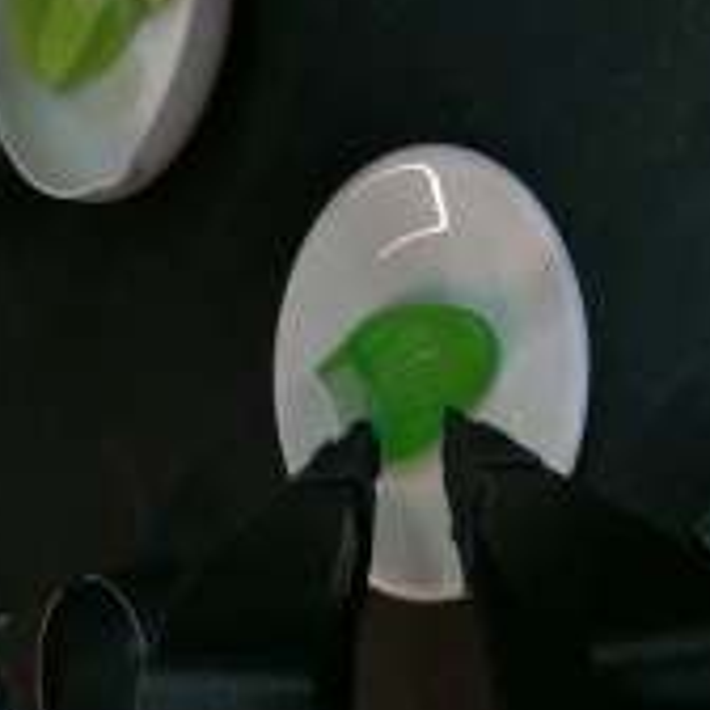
[request] Estimate depth: the surface at <120, 2>. Report lengths in centimeters. Answer in JSON.
[reply] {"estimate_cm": 22.9}
[request] What distance separates the surface at <521, 247> from the camera (centimeters)? Answer in JSON.
[reply] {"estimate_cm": 16.7}
[request] Report the depth value at the surface at <636, 276>. Report lengths in centimeters. Answer in JSON.
[reply] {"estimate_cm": 16.2}
[request] What's the camera depth reading for the surface at <90, 268> (centimeters)? Answer in JSON.
[reply] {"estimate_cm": 25.6}
[request] If I'm looking through this camera, how far away is the surface at <166, 420> (centimeters)? Answer in JSON.
[reply] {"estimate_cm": 23.3}
[request] Would you say the surface at <234, 669> sits under 5 cm away from the camera? Answer in JSON.
[reply] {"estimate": false}
[request] Work out how far the surface at <543, 559> is from the camera's viewpoint. Report lengths in centimeters. Answer in JSON.
[reply] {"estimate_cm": 8.6}
